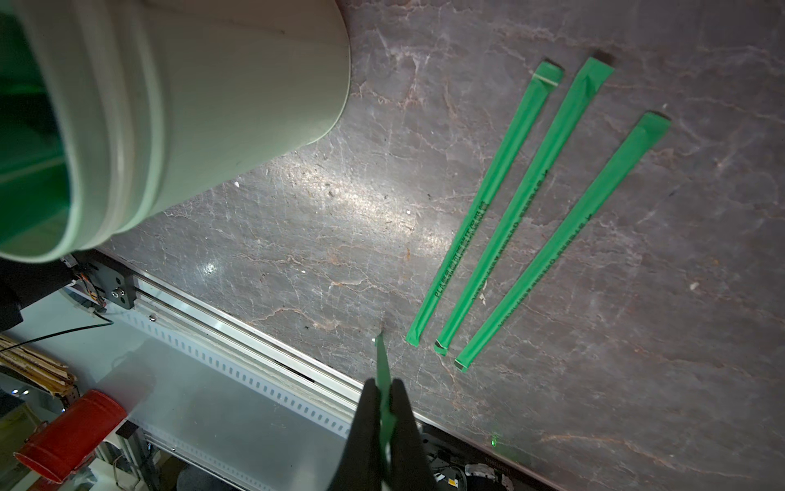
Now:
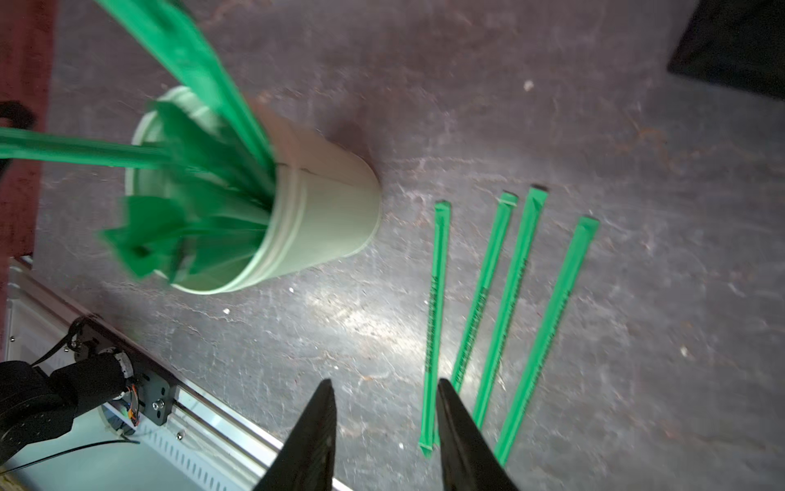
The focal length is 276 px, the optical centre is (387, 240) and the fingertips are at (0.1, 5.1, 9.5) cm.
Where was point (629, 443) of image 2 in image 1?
[594, 354]
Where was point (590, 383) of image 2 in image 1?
[577, 306]
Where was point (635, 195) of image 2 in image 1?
[745, 84]
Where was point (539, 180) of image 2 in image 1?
[607, 42]
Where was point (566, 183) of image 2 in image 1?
[647, 51]
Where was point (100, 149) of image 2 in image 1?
out of view
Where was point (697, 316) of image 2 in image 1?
[731, 252]
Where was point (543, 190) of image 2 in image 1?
[607, 63]
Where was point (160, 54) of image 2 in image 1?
out of view
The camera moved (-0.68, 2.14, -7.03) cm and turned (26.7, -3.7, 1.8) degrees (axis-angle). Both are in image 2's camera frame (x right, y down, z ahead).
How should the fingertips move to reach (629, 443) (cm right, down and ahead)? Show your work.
In image 1: (594, 354)
Lens distortion: small
Corrected for the turn = (594, 354) rotated by (-26.7, 3.7, -1.8) degrees = (729, 565)
Shift in y = 565 - 443 = 122 px
Pixels from centre = 565 - 240 = 325 px
Depth = (focal length × move down - pixels from centre × move ahead) / shift = (276 × 2.14 - 325 × (-7.03)) / 122 = (590.64 - (-2284.75)) / 122 = 2875.39 / 122 = 23.6 cm
Right of the camera ≈ 20.7 cm
Down from the camera ≈ 16.3 cm
Offset = (right, down, depth) - fingertips = (20.7, 16.3, 23.6) - (0.1, 5.1, 9.5) = (20.6, 11.2, 14.1) cm
Would closing now pinch that exact spot? no
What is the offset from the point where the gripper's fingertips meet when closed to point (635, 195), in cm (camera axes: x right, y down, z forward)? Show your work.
In image 1: (745, 84)
Lens distortion: small
Corrected for the turn = (745, 84) rotated by (-26.7, 3.7, -1.8) degrees = (735, 210)
Shift in x = 735 - 635 = 100 px
Pixels from centre = 735 - 387 = 348 px
Depth = (focal length × move right - pixels from centre × move ahead) / shift = (276 × (-0.68) - 348 × (-7.03)) / 100 = (-187.68 - (-2446.44)) / 100 = 2258.76 / 100 = 22.6 cm
Right of the camera ≈ 20.4 cm
Down from the camera ≈ -3.4 cm
Offset = (right, down, depth) - fingertips = (20.4, -3.4, 22.6) - (0.1, 5.1, 9.5) = (20.3, -8.5, 13.1) cm
Would closing now pinch that exact spot? no
